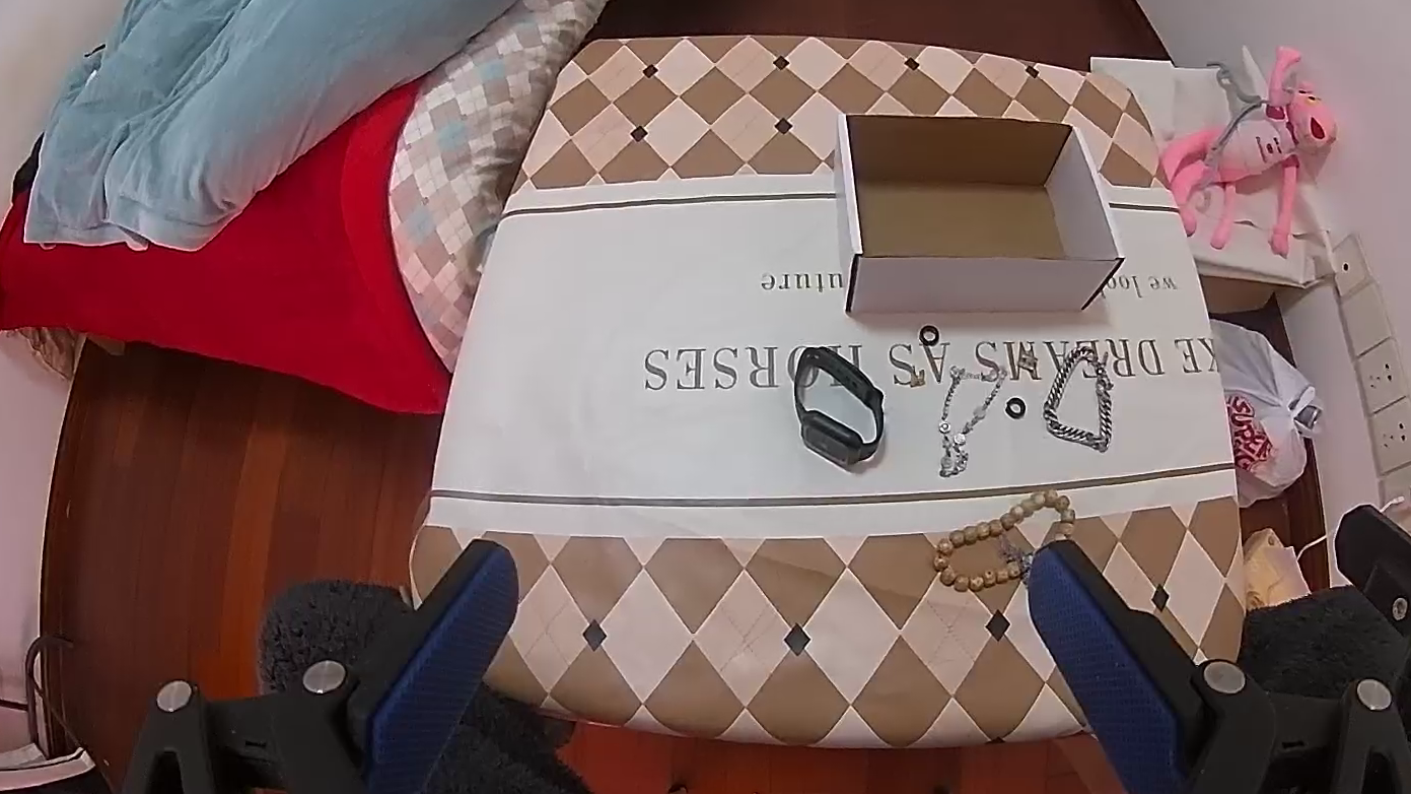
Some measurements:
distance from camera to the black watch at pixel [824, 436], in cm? 35.6
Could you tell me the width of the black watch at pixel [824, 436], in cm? 5.5
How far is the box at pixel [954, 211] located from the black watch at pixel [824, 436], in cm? 21.2
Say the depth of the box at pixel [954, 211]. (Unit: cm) 44.9
